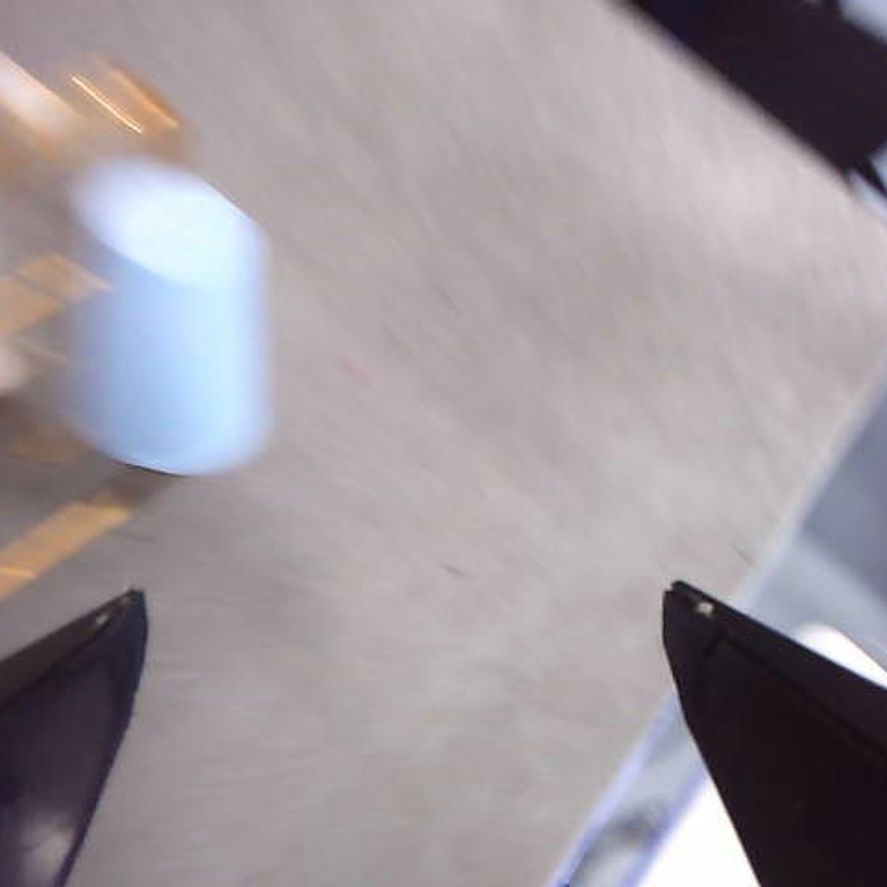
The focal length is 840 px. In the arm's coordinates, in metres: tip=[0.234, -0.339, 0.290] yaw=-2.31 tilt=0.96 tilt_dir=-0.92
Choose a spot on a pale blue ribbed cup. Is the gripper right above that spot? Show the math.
Pale blue ribbed cup: pixel (167, 350)
Where the gripper would land: (250, 854)
Offset right in the picture ≈ -0.060 m
Offset up in the picture ≈ 0.165 m
Picture right, in the arm's axes = (cos(yaw), sin(yaw)) = (cos(-2.31), sin(-2.31)) = (-0.674, -0.739)
Picture up, in the arm's axes = (-sin(yaw), cos(yaw)) = (0.739, -0.674)
Move = offset right × picture right + offset up × picture up = -0.060 × (-0.674, -0.739) + 0.165 × (0.739, -0.674) = (0.162, -0.067) m
Target = tip + move = (0.234, -0.339) + (0.162, -0.067) = (0.396, -0.406) m
Distance to move = √(0.162² + (-0.067)²) = 0.175 m
Lined up (within 0.02 m)? 0.175 ≥ 0.02, so no
